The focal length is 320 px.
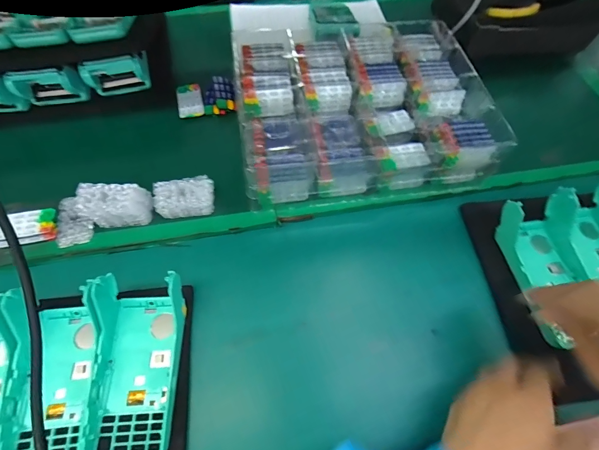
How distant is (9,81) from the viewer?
16.52 inches

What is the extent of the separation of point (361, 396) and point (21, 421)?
0.396 m

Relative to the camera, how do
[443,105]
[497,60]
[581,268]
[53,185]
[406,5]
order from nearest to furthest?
1. [581,268]
2. [443,105]
3. [53,185]
4. [406,5]
5. [497,60]

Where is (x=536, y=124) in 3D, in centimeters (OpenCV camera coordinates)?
(50.6, -21.4, 67.4)

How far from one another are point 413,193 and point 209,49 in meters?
0.491

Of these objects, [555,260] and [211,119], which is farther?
[211,119]

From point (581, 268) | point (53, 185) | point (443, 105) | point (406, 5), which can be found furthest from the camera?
point (406, 5)

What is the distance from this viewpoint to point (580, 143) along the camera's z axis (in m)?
0.586

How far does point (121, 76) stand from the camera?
1.558 ft

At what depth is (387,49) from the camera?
0.495 m

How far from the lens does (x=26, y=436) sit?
0.302m

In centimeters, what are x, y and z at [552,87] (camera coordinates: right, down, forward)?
(51.0, -27.7, 63.7)

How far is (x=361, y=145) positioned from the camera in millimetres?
426

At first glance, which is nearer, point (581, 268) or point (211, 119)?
point (581, 268)

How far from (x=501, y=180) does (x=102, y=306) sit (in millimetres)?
531

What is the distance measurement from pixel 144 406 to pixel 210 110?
1.300 feet

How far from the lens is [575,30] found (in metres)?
0.573

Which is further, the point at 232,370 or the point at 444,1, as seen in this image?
the point at 444,1

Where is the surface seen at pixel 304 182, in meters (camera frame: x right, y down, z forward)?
(0.007, -0.056, 0.417)

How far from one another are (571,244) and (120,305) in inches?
21.15

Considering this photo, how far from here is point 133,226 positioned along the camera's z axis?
15.91 inches

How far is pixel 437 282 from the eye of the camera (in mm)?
435

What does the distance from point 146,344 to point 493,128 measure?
0.496 m
